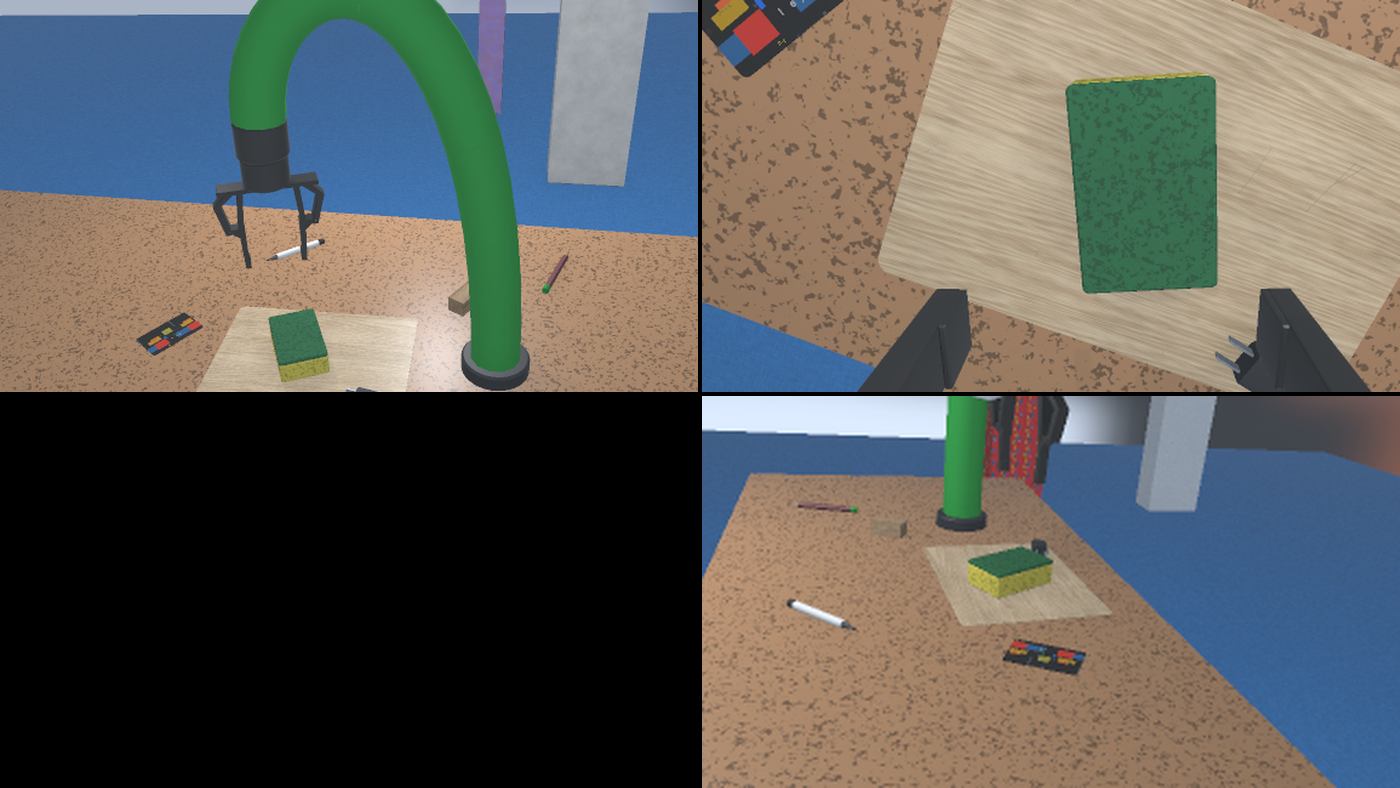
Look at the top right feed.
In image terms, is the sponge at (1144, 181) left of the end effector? No.
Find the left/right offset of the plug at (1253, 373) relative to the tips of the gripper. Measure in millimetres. Right by 78 millimetres.
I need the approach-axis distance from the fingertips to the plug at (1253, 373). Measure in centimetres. Approx. 13.5 centimetres.
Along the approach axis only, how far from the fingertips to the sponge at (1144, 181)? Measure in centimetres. Approx. 12.0 centimetres.
